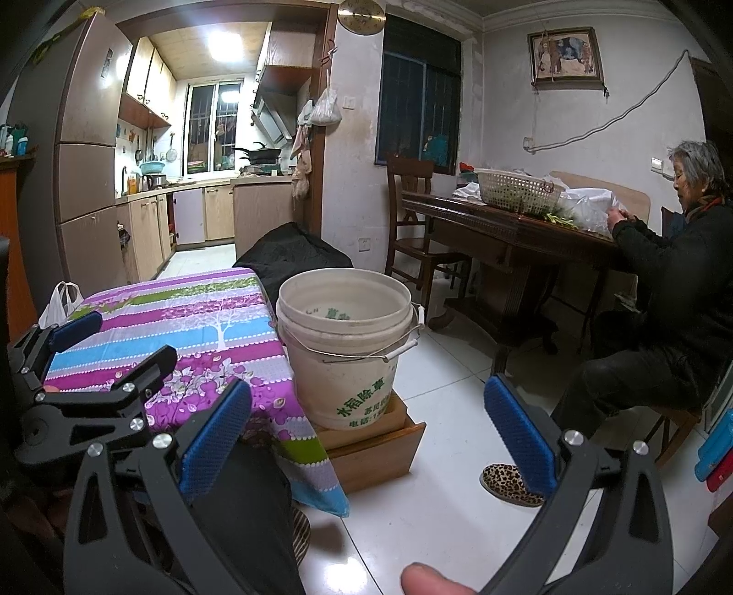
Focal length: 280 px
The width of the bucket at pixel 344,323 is 7.9 in.
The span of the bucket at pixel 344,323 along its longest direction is 13.5 in.
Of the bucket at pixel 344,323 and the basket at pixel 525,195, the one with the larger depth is the basket.
